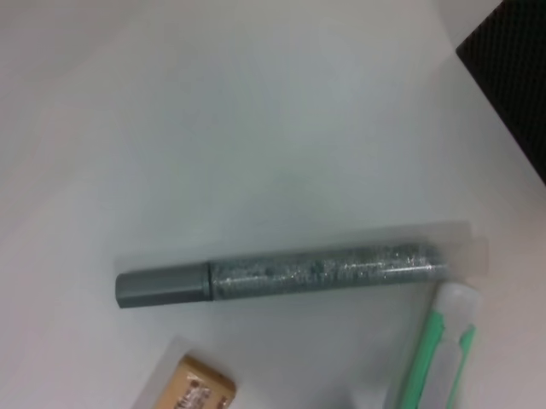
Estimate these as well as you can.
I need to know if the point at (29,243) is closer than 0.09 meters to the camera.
no

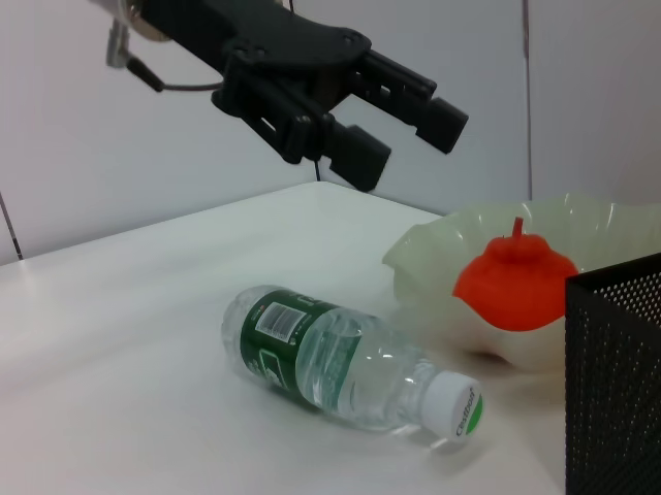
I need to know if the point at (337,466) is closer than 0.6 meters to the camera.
yes

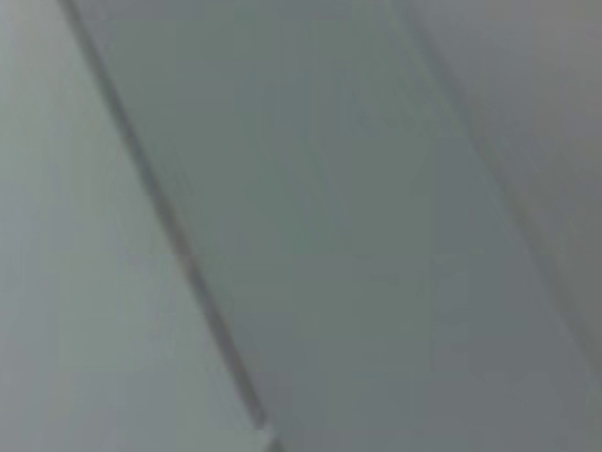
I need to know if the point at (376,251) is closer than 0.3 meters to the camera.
no

